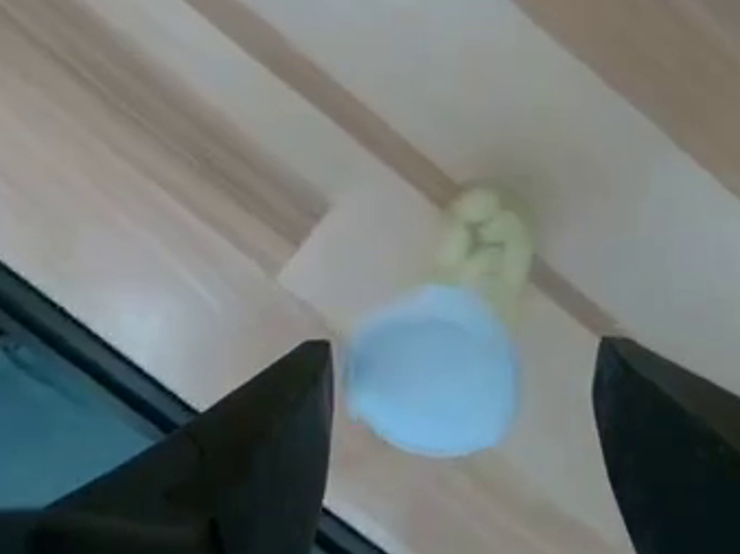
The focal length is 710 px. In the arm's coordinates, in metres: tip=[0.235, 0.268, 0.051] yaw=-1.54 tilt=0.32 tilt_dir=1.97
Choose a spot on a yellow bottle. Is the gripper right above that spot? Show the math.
Yellow bottle: pixel (436, 371)
Spot straight below the gripper: (471, 371)
Offset right in the picture ≈ -0.005 m
Offset up in the picture ≈ 0.000 m
Picture right, in the arm's axes = (cos(yaw), sin(yaw)) = (cos(-1.54), sin(-1.54)) = (0.031, -1.000)
Picture up, in the arm's axes = (-sin(yaw), cos(yaw)) = (1.000, 0.031)
Move = offset right × picture right + offset up × picture up = -0.005 × (0.031, -1.000) + 0.000 × (1.000, 0.031) = (0.000, 0.005) m
Target = tip + move = (0.235, 0.268) + (0.000, 0.005) = (0.235, 0.273) m
Distance to move = √(0.000² + 0.005²) = 0.005 m
Lined up (within 0.02 m)? 0.005 < 0.02, so yes
